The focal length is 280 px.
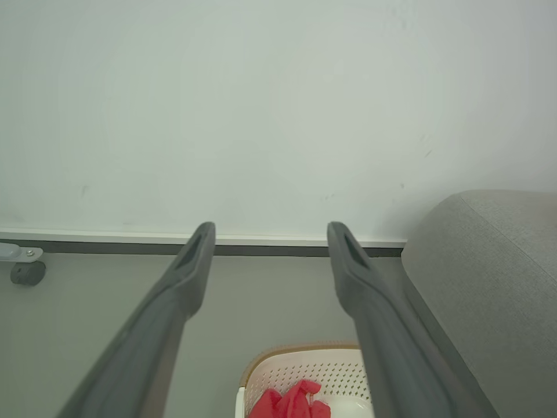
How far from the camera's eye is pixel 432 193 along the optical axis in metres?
0.774

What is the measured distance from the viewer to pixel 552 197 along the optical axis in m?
0.603

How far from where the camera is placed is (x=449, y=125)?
66.8 centimetres

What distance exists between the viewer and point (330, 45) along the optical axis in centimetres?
53.4

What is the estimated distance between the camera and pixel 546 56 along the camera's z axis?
0.603m

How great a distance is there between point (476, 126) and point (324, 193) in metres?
0.395

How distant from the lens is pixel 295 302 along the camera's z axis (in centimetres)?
70.3

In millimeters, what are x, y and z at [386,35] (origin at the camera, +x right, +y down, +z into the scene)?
(204, -329, 539)

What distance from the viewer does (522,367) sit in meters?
0.416

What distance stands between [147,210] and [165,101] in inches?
10.49

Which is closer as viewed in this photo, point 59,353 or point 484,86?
point 59,353

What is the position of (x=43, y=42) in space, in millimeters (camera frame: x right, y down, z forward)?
(-398, -285, 454)

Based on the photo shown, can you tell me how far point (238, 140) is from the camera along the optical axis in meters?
0.608

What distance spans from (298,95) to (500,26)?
425 mm

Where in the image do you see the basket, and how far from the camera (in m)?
(299, 368), 0.477 m

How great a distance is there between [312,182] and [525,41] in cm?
53.0

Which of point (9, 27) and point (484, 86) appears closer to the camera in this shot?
point (9, 27)

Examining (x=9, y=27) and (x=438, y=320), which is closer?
(x=9, y=27)
